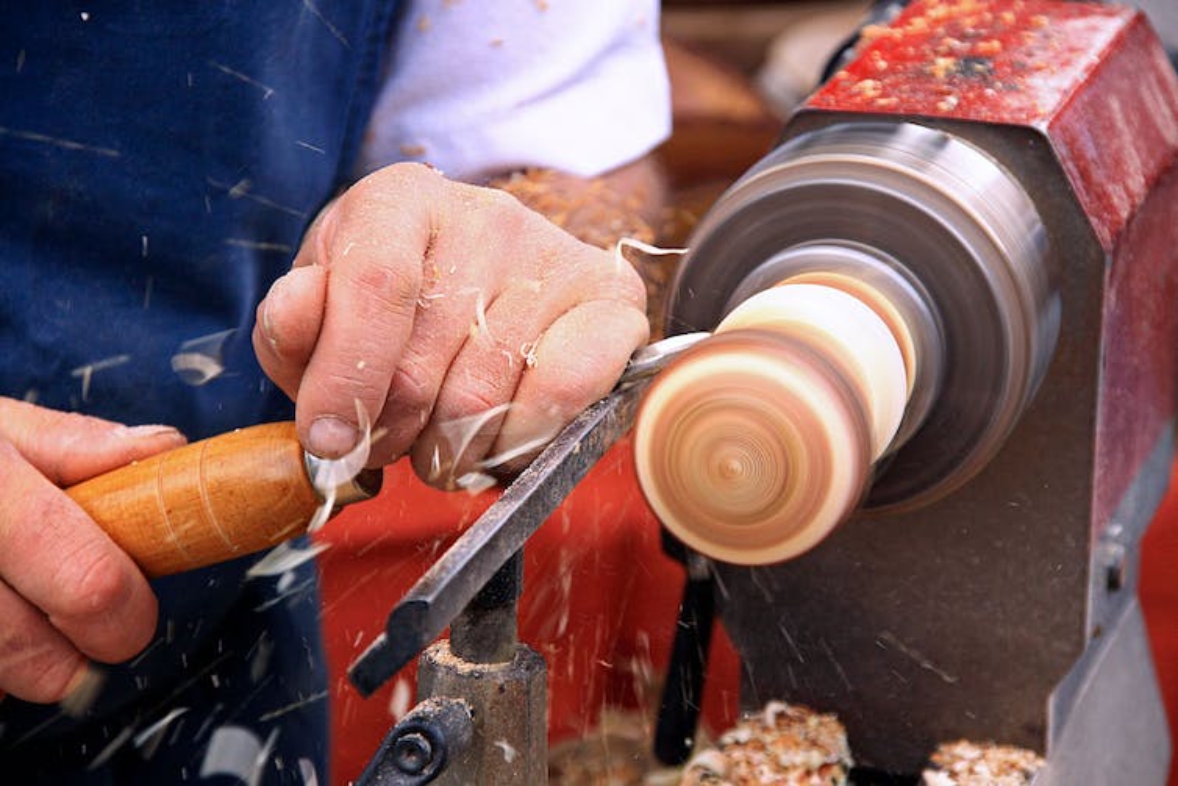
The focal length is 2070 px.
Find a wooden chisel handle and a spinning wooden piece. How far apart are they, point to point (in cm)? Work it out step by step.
Wooden chisel handle: pixel (210, 500), depth: about 55.0 cm
Spinning wooden piece: pixel (772, 422), depth: about 50.9 cm
Gap across the image: about 14.8 cm
Depth gap = 55.0 - 50.9 = 4.1 cm
Distance = sqrt(gap across the image^2 + depth gap^2) = sqrt(14.8^2 + 4.1^2) = 15.4 cm
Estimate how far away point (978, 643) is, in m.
0.616
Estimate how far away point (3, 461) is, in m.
0.583
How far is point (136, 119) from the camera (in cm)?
71.9
